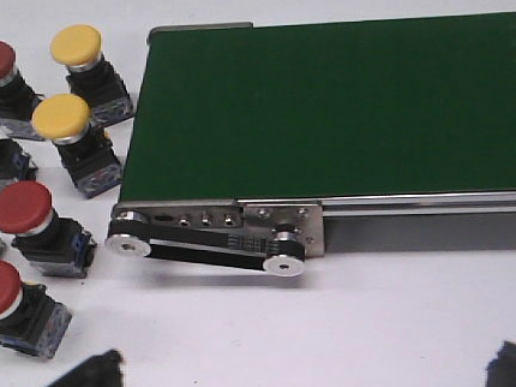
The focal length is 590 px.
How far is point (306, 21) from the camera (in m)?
0.530
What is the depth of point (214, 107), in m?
0.399
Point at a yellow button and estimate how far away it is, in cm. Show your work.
Pixel: (75, 46)
Endpoints: (51, 45), (100, 45)
Apparent size = 100 - 51 = 49 px
True size: about 3.6 cm
Depth = focal length * true size / apparent size = 590 * 3.6 / 49 = 43.3 cm
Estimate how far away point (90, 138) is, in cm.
41.7
